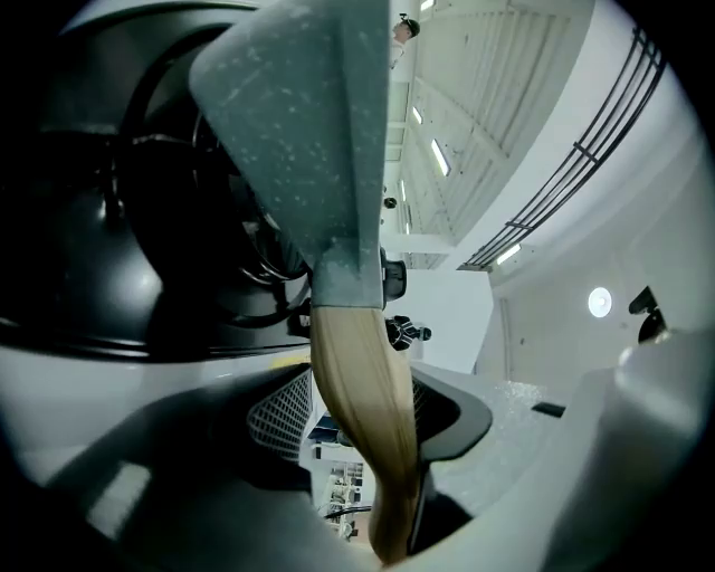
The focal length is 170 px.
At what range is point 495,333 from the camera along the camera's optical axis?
5.333 m

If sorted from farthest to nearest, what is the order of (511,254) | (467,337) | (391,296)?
1. (511,254)
2. (467,337)
3. (391,296)

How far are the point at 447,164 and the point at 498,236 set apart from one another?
1557mm

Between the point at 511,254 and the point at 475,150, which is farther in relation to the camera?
the point at 511,254

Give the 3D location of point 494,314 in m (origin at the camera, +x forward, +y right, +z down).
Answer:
(5.486, 5.441, 1.229)

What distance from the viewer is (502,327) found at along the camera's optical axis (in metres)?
5.028

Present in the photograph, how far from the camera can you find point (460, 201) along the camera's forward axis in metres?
2.653

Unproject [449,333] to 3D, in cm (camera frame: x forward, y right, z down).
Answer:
(308.4, 190.2, 101.7)

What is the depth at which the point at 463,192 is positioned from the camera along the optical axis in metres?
2.539

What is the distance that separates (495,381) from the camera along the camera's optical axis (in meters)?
4.771

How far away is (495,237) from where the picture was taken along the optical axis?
95.16 inches

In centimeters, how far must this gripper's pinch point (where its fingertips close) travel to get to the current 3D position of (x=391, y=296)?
111.3

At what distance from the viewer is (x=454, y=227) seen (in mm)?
3007

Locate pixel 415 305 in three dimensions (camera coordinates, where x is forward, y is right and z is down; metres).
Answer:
(3.279, 1.201, 0.451)

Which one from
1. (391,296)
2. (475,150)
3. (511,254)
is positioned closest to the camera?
(391,296)

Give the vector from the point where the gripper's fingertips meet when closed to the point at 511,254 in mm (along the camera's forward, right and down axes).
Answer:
(4329, 5194, -1024)

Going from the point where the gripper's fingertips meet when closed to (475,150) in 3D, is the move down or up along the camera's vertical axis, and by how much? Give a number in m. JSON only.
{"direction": "up", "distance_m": 2.148}

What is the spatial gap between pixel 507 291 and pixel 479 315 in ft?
8.681

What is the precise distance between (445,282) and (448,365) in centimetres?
173.0

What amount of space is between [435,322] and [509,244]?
2.132 meters

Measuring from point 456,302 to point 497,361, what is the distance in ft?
14.536

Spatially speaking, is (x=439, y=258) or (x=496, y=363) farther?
(x=496, y=363)

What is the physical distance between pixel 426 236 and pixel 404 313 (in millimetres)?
1514

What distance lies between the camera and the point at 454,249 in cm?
261.9

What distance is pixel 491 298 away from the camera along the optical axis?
3227mm

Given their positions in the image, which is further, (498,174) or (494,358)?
(494,358)
